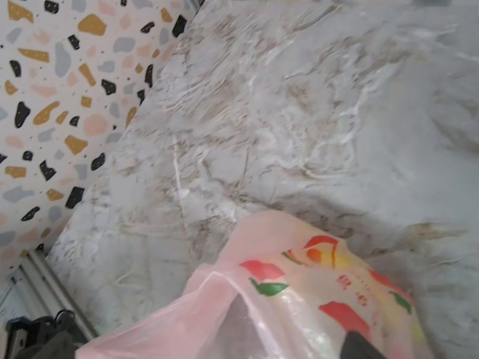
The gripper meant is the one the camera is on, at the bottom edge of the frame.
how far forward must the claw go to be level with the plastic bag located at (270, 306)
(Unit: centimetres) Roughly is fine. Spell it out. twelve centimetres
Where's the plastic bag located at (270, 306) relative to the claw, left or right? right
